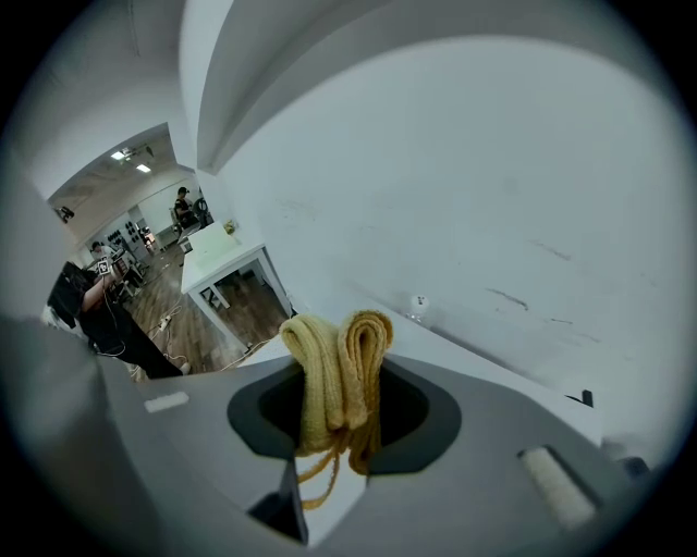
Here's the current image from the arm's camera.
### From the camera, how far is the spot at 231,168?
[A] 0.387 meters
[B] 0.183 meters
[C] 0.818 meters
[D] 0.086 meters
[C] 0.818 meters

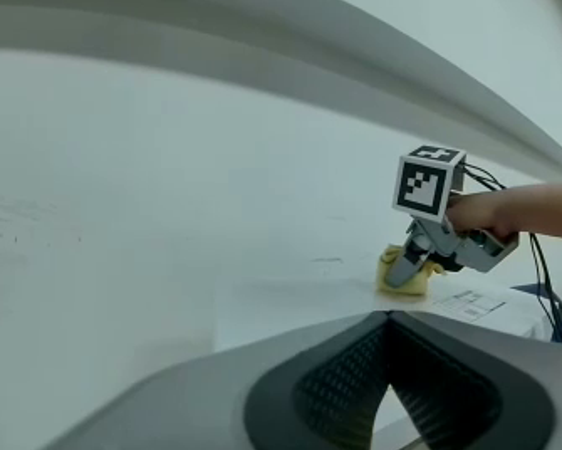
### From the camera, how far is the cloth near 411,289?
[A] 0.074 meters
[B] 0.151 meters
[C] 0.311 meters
[C] 0.311 meters

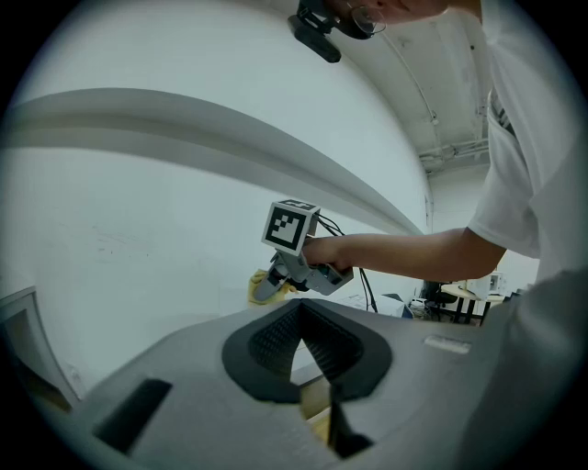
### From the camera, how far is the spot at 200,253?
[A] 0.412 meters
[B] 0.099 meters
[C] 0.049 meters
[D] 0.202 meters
[A] 0.412 meters

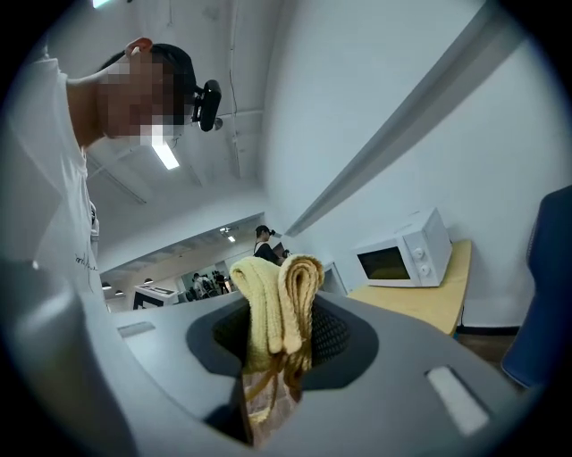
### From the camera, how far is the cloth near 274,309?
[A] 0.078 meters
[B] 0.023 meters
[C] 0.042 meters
[A] 0.078 meters

